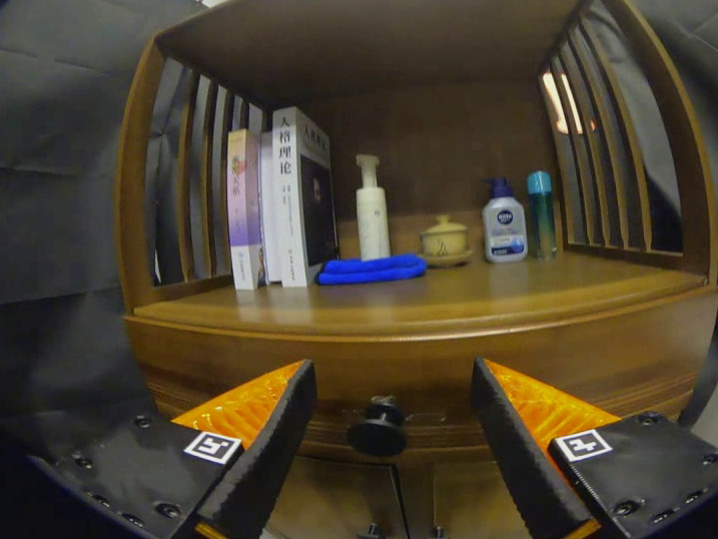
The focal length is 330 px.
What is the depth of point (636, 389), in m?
0.18
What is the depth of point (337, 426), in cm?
20.5
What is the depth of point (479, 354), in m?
0.19
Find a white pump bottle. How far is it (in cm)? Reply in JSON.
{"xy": [371, 195], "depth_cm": 46.5}
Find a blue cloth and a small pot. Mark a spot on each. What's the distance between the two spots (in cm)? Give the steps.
Blue cloth: at (402, 265), depth ≈ 40.4 cm
Small pot: at (446, 233), depth ≈ 46.0 cm
Offset in the image plane ≈ 7.8 cm
Depth offset = 46.0 - 40.4 = 5.6 cm
Distance = sqrt(offset in the image plane^2 + depth offset^2) = sqrt(7.8^2 + 5.6^2) = 9.6 cm
